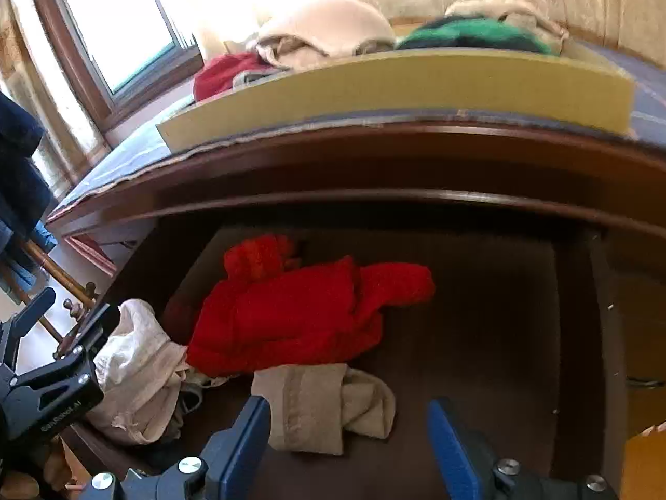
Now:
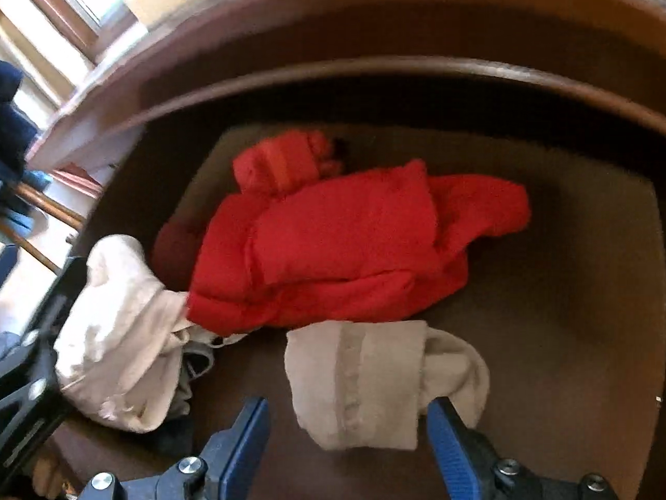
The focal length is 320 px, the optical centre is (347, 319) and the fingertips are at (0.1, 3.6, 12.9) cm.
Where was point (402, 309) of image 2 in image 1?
[332, 356]
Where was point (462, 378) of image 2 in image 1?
[371, 400]
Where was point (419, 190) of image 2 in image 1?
[345, 276]
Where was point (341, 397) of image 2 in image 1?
[286, 410]
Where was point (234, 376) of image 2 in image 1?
[215, 414]
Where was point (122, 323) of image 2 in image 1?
[140, 358]
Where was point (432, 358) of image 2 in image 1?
[347, 387]
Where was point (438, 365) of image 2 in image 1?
[351, 391]
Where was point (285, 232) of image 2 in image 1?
[257, 305]
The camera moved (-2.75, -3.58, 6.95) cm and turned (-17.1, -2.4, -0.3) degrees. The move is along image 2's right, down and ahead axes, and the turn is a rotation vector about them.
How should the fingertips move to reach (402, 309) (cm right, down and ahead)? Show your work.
In image 1: (332, 356)
Lens distortion: small
Without the rotation = (332, 356) rotated by (17.1, 2.4, 0.3) degrees = (345, 260)
Parallax in x = 345 - 402 = -57 px
Pixels from centre = 345 - 347 = -2 px
Depth = (focal length × move right - pixels from centre × move ahead) / parallax = (320 × (-2.75) - (-2) × 6.95) / (-57) = (-880 - (-13.9)) / (-57) = -866.1 / (-57) = 15.2 cm
Right of the camera = (x - centre x) × depth / focal length = (402 - 347) × 15.2 / 320 = 2.6 cm
Down from the camera = (y - centre y) × depth / focal length = (309 - 319) × 15.2 / 320 = -0.5 cm
From the fingertips = (right, down, depth) - fingertips = (2.6, -0.5, 15.2) - (0.1, 3.6, 12.9) = (2.5, -4.1, 2.3) cm
Between the fingers? no
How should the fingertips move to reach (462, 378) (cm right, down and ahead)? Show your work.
In image 1: (371, 400)
Lens distortion: small
Without the rotation = (371, 400) rotated by (17.1, 2.4, 0.3) degrees = (384, 303)
Parallax in x = 384 - 462 = -78 px
Pixels from centre = 384 - 347 = 37 px
Depth = (focal length × move right - pixels from centre × move ahead) / parallax = (320 × (-2.75) - 37 × 6.95) / (-78) = (-880 - 257.15) / (-78) = -1137.15 / (-78) = 14.6 cm
Right of the camera ≈ 5.5 cm
Down from the camera ≈ 2.8 cm
From the fingertips = (right, down, depth) - fingertips = (5.5, 2.8, 14.6) - (0.1, 3.6, 12.9) = (5.4, -0.8, 1.7) cm
Between the fingers? no
